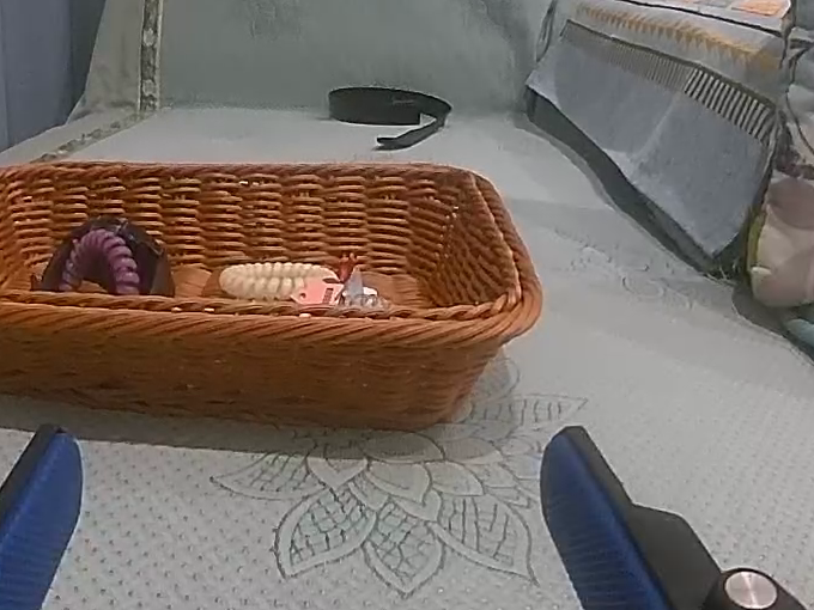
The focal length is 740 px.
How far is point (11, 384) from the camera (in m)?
0.300
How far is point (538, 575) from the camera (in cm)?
21.2
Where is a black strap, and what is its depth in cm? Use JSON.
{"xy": [369, 107], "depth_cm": 109.5}
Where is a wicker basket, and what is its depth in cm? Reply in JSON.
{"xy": [395, 377], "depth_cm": 26.8}
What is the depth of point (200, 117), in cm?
106.8
